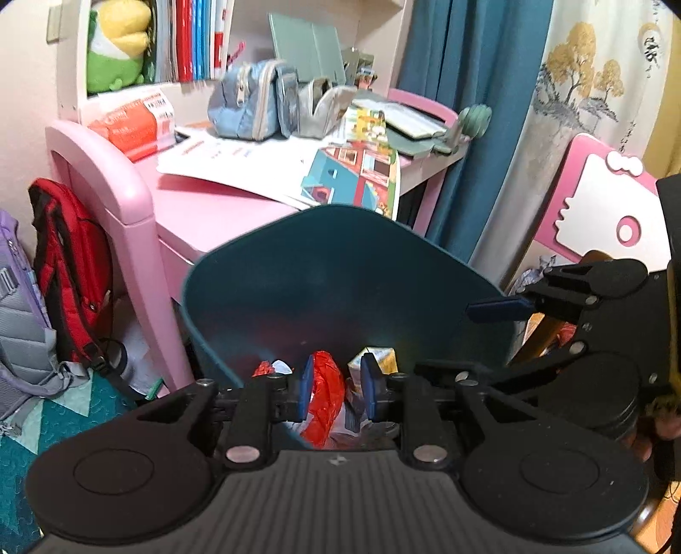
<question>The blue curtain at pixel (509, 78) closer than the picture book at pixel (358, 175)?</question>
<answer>No</answer>
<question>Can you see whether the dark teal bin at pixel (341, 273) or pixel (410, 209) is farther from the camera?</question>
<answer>Pixel (410, 209)</answer>
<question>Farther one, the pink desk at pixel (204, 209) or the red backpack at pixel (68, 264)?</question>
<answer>The red backpack</answer>
